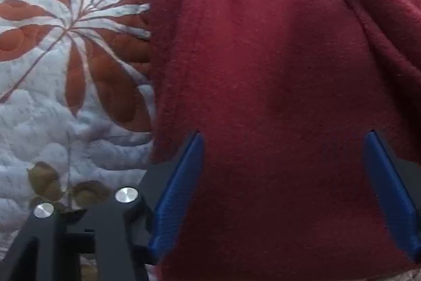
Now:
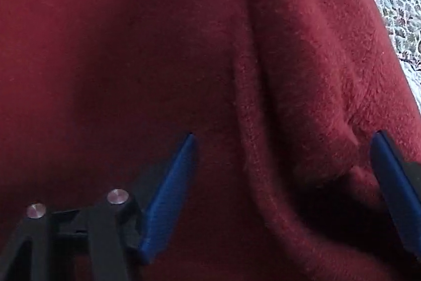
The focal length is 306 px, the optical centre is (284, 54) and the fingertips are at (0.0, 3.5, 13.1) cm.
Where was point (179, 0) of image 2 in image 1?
[325, 33]
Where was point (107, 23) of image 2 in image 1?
[285, 52]
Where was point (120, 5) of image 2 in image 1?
[290, 40]
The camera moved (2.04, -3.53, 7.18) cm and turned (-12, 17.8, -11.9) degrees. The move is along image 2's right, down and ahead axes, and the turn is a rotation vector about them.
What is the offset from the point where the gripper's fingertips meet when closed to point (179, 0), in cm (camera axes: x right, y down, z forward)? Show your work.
Same point in image 1: (325, 33)
Lens distortion: too large to triangulate
Depth by eye ≈ 13.7 cm
Right of the camera ≈ -4.9 cm
Down from the camera ≈ -2.6 cm
From the fingertips = (right, down, depth) - fingertips = (-4.9, -2.6, 13.7) - (0.0, 3.5, 13.1) = (-4.9, -6.1, 0.6) cm
Would the fingertips close on that exact spot? no
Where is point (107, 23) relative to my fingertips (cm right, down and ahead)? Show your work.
Same point in image 1: (285, 52)
Lens distortion: too large to triangulate
Depth by eye ≈ 11.5 cm
Right of the camera ≈ -7.6 cm
Down from the camera ≈ -1.3 cm
From the fingertips = (right, down, depth) - fingertips = (-7.6, -1.3, 11.5) - (0.0, 3.5, 13.1) = (-7.6, -4.8, -1.6) cm
Would the fingertips close on that exact spot? no
